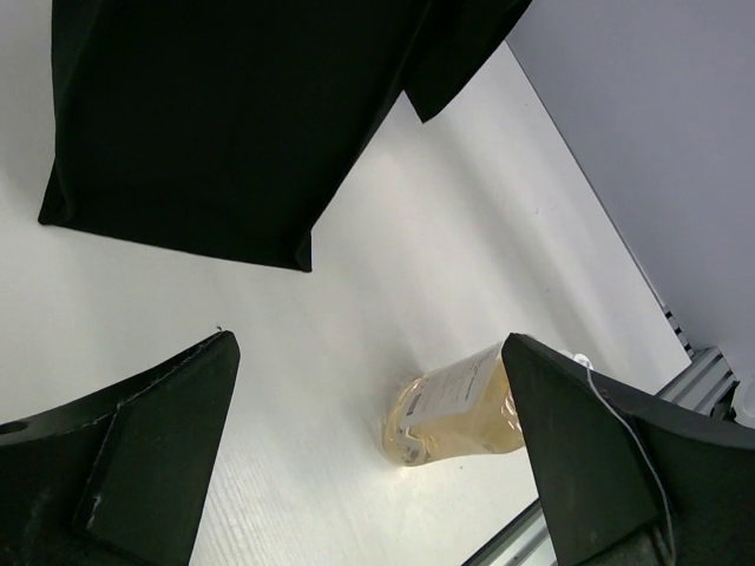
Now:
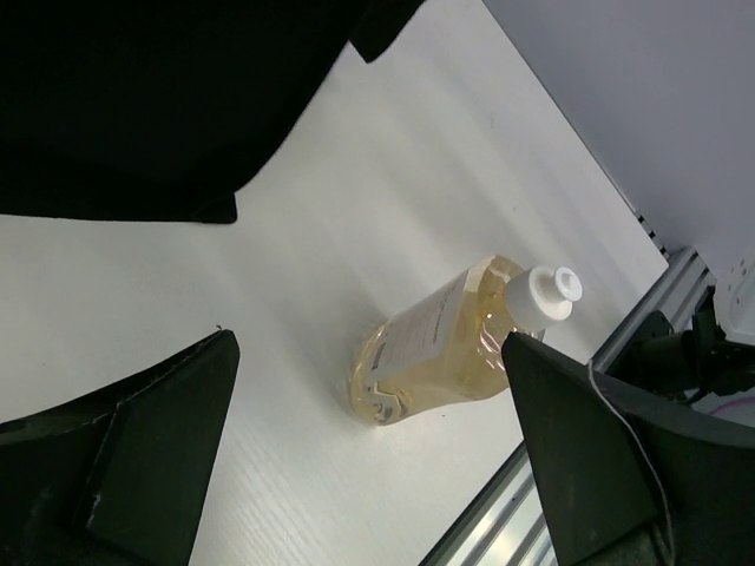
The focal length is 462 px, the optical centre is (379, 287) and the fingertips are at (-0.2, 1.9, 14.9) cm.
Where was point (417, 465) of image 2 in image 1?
[433, 507]
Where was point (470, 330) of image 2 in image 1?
[497, 394]
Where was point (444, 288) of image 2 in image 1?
[478, 355]
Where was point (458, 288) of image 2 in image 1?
[492, 356]
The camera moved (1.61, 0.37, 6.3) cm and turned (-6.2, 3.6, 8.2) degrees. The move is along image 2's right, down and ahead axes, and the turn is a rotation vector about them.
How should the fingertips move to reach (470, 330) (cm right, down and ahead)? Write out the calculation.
Match in image 1: (497, 394)
Lens distortion: small
Corrected for the turn = (497, 394) rotated by (6.2, -3.6, -8.2) degrees = (475, 326)
Disparity in x = 475 - 470 = 5 px, too small to triangulate
Depth: about 24.5 cm
Right of the camera = (x - centre x) * depth / focal length = (470 - 379) * 24.5 / 462 = 4.8 cm
Down from the camera = (y - centre y) * depth / focal length = (330 - 287) * 24.5 / 462 = 2.3 cm
Offset = (right, down, depth) - fingertips = (4.8, 2.3, 24.5) - (-0.2, 1.9, 14.9) = (5.0, 0.4, 9.6) cm
Would the fingertips close on that exact spot? no
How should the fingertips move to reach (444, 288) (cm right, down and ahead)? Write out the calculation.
Match in image 1: (478, 355)
Lens distortion: small
Corrected for the turn = (478, 355) rotated by (6.2, -3.6, -8.2) degrees = (452, 292)
Disparity in x = 452 - 444 = 8 px, too small to triangulate
Depth: about 29.8 cm
Right of the camera = (x - centre x) * depth / focal length = (444 - 379) * 29.8 / 462 = 4.2 cm
Down from the camera = (y - centre y) * depth / focal length = (288 - 287) * 29.8 / 462 = 0.1 cm
Offset = (right, down, depth) - fingertips = (4.2, 0.1, 29.8) - (-0.2, 1.9, 14.9) = (4.4, -1.8, 14.9) cm
Would the fingertips close on that exact spot? no
